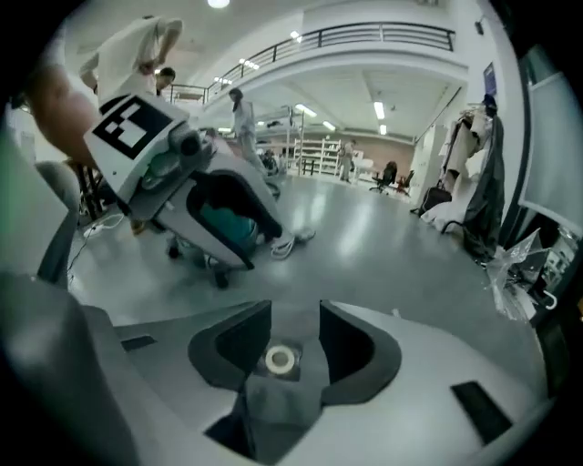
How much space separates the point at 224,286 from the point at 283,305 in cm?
18.7

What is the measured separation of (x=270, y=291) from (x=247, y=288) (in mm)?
71

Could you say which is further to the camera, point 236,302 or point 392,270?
point 392,270

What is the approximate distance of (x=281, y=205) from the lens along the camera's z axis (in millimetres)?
1027

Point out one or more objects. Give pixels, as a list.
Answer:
- bag [272, 404]

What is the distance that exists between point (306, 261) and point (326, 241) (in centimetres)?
18.1

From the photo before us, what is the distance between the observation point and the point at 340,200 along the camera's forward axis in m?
1.315

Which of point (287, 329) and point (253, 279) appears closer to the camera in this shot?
point (287, 329)

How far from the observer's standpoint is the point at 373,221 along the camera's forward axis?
92.1 centimetres

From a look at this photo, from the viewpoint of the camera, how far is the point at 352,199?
1.395 m

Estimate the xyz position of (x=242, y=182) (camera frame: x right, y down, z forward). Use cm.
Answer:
(-5.2, -5.2, 13.3)

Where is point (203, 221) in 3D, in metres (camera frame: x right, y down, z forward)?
(-0.081, -0.010, 0.112)

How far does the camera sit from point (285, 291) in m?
0.393

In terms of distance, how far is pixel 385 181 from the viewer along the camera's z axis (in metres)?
3.649

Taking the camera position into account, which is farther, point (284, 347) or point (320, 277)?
point (320, 277)

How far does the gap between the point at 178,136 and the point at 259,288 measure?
0.400 meters

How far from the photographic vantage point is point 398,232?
81.0 centimetres

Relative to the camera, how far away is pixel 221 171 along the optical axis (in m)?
0.123
